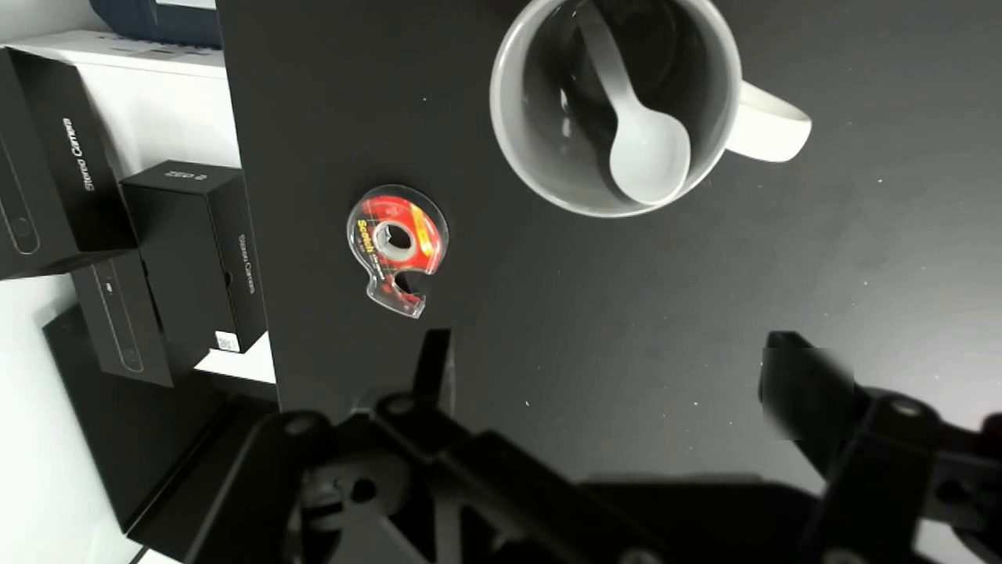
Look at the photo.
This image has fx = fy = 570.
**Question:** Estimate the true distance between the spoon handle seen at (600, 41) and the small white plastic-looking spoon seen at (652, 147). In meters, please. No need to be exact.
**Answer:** Somewhere around 0.04 meters.

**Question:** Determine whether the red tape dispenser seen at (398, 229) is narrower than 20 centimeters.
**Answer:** yes

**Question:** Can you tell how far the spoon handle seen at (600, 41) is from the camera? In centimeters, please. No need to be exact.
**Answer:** The depth is 20 centimeters.

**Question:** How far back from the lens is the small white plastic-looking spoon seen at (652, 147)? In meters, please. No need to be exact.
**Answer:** Approximately 0.20 meters.

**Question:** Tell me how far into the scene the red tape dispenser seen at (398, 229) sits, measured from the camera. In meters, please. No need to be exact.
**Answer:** Around 0.39 meters.

